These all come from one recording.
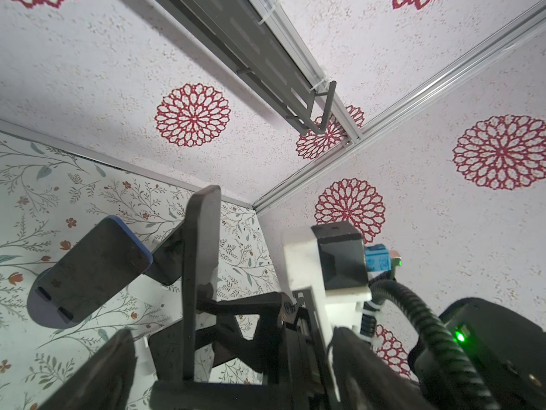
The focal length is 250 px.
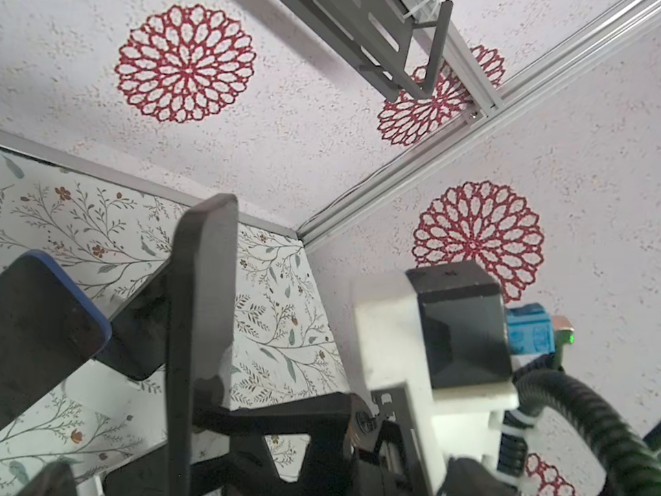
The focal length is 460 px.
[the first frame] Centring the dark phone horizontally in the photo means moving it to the right.
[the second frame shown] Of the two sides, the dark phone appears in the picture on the left.
